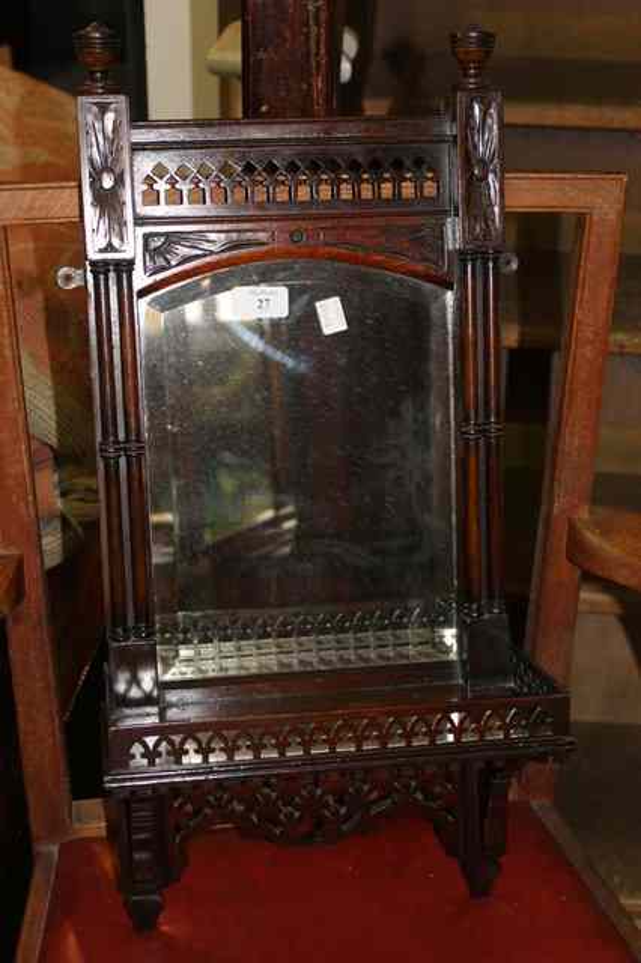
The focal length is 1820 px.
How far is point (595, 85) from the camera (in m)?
2.163
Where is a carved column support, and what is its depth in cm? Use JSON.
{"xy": [118, 373], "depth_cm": 155.6}
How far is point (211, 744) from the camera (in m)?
1.567
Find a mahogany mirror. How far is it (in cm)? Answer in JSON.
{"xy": [303, 476], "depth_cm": 163.4}
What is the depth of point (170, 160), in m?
1.554
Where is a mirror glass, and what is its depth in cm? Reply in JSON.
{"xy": [301, 470], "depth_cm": 163.2}
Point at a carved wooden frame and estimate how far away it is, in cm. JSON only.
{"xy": [340, 220], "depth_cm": 158.7}
